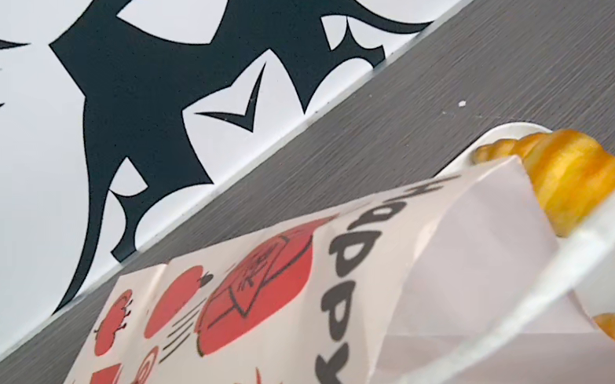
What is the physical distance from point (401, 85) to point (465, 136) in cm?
10.2

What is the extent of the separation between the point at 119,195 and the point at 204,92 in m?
0.121

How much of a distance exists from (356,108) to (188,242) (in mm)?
209

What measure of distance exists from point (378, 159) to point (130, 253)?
262 millimetres

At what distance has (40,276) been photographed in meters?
0.491

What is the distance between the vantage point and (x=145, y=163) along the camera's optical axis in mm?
506

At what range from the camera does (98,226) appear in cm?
50.5

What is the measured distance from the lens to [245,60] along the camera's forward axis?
52.2 centimetres

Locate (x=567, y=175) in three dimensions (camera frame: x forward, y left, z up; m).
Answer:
(0.358, -0.181, 0.010)

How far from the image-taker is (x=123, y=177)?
0.499 meters

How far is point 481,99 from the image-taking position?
1.644ft

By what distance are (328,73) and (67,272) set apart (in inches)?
12.81

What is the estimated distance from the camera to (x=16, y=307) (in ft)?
1.607

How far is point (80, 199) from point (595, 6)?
535 mm

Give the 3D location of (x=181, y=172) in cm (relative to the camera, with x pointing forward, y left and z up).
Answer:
(53.0, 12.3, 1.6)

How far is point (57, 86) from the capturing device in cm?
43.8

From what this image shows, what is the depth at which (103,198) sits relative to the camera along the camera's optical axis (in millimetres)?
496

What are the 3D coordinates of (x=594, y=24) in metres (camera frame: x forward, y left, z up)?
(0.522, -0.286, 0.153)
